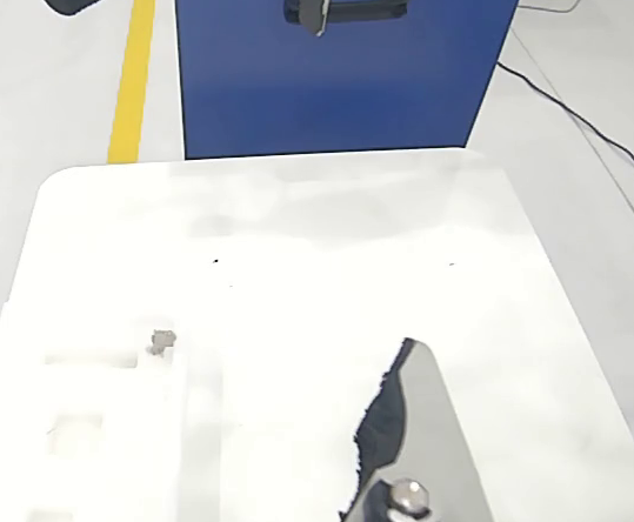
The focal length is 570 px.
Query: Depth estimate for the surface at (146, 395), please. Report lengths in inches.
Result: 19.6
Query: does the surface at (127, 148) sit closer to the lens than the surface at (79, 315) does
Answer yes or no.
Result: no
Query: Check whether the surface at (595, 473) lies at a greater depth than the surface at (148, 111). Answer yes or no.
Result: no
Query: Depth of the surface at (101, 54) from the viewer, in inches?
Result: 82.8
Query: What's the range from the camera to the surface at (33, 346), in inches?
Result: 20.2
